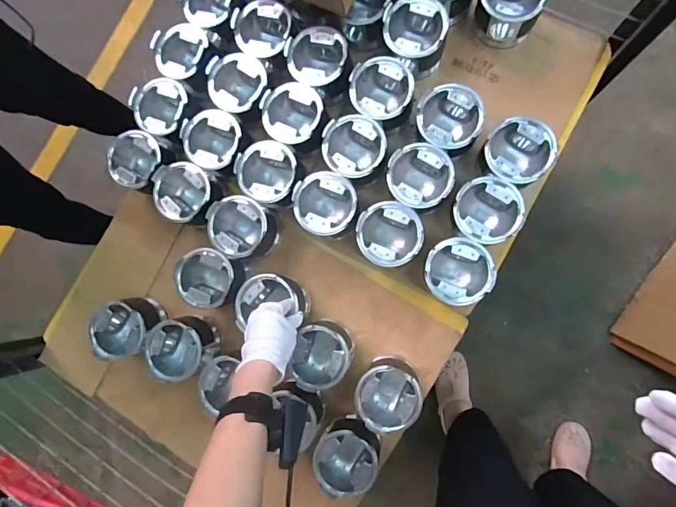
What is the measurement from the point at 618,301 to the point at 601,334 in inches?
4.24

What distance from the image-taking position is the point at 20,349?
815mm

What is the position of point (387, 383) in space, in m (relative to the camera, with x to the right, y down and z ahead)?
(0.080, 0.212, 0.686)

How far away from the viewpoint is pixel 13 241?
1495 mm

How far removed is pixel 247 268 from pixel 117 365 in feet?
1.090

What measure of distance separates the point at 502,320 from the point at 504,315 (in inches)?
0.63

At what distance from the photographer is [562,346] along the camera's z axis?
1198mm

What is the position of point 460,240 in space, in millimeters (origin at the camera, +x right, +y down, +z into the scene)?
(182, -20, 623)

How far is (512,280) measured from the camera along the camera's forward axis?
1203 mm

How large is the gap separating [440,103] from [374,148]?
0.415 feet

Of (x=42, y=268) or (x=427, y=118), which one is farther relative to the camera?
(x=42, y=268)

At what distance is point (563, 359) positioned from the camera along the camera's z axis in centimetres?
120.1

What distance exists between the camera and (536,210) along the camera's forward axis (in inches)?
46.63

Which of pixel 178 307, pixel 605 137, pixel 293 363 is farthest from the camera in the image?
pixel 605 137

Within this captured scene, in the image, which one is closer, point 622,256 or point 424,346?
point 424,346

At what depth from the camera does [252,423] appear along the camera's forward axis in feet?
1.451

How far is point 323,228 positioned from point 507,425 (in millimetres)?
903

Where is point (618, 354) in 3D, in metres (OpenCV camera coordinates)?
(0.770, 0.277, 1.156)

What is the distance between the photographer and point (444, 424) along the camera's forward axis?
1206 millimetres

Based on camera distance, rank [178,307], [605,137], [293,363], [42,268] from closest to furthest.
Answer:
[293,363] → [178,307] → [605,137] → [42,268]

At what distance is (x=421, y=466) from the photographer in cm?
130.5

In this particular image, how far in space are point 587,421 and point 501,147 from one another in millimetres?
973
